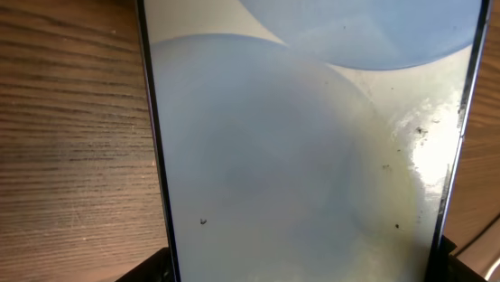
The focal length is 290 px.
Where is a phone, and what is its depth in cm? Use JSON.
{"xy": [311, 88], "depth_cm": 6.4}
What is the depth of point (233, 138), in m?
0.066
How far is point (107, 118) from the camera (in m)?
0.132
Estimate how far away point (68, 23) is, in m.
0.107
